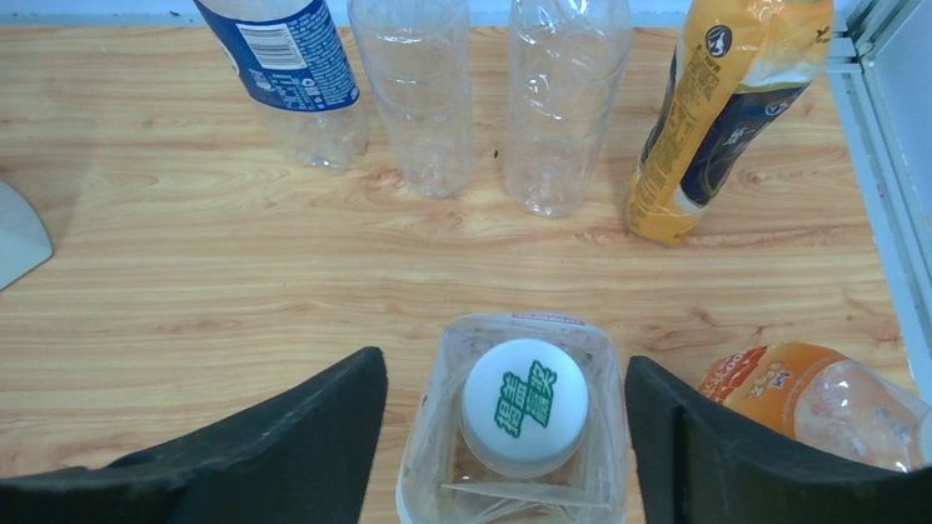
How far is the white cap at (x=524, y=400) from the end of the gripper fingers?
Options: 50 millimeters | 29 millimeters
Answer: 29 millimeters
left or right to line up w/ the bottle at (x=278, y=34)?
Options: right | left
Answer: left
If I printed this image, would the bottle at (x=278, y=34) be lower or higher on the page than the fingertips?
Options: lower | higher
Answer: higher
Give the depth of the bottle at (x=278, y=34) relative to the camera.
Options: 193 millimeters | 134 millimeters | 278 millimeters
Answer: 278 millimeters
